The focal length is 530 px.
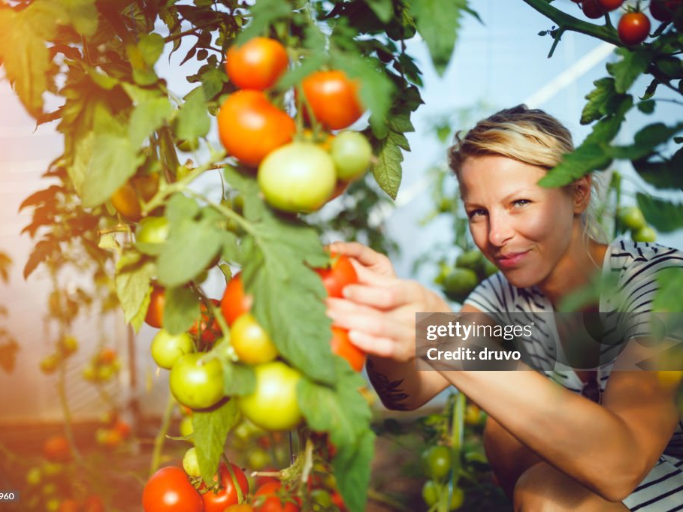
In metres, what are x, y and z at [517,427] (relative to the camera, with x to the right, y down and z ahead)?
(0.22, 0.22, 0.67)

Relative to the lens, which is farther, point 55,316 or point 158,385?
point 158,385

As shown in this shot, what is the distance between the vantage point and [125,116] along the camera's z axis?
1.80ft

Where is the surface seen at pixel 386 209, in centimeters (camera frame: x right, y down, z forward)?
(25, -26, 295)

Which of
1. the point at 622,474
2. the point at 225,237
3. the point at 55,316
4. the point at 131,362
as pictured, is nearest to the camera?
the point at 225,237

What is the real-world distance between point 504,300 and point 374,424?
1149mm

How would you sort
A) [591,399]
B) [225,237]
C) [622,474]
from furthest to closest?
[591,399]
[622,474]
[225,237]

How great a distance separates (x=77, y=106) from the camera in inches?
20.5

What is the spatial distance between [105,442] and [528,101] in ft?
9.35

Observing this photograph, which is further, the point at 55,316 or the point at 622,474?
the point at 55,316

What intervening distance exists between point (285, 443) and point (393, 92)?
187 cm

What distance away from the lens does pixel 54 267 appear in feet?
4.49

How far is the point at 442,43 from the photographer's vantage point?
0.44 meters

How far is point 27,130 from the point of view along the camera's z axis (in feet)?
8.95

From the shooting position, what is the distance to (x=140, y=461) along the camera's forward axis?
2162mm

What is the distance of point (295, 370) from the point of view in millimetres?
482

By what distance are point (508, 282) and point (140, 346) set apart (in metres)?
2.24

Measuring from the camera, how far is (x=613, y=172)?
5.07ft

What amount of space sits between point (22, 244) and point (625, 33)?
3052mm

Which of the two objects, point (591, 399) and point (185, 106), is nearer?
point (185, 106)

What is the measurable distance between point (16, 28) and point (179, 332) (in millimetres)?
313

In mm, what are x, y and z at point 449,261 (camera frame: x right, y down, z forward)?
(446, 23, 2165)

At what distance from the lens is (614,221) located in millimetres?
1546
